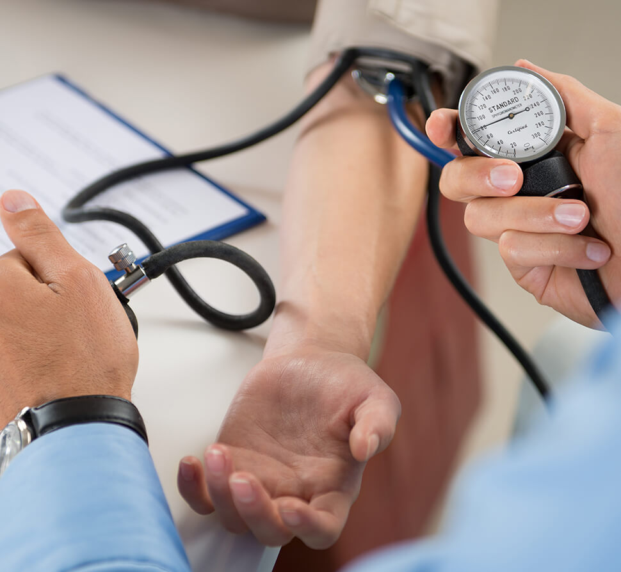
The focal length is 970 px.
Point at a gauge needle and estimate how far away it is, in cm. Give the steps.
Location: (502, 119)
Opposite edges: (472, 131), (530, 108)
Size in pixels = √((530 - 472)² + (131 - 108)²) = 62 px
Real size ≈ 3.5 cm
Depth = focal length · real size / size in pixels = 970 · 3.5 / 62 = 54.8 cm
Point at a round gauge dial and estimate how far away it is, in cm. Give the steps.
Location: (511, 114)
Opposite edges: (459, 103), (564, 125)
Size in pixels = √((564 - 459)² + (125 - 103)²) = 107 px
Real size ≈ 6.0 cm
Depth = focal length · real size / size in pixels = 970 · 6.0 / 107 = 54.4 cm
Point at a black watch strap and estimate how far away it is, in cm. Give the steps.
Location: (86, 413)
Opposite edges: (28, 413), (139, 413)
Size in pixels = 139 - 28 = 111 px
Real size ≈ 5.6 cm
Depth = focal length · real size / size in pixels = 970 · 5.6 / 111 = 48.9 cm
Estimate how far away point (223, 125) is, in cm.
79.0
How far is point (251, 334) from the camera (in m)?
0.638
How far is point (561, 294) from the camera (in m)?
0.603
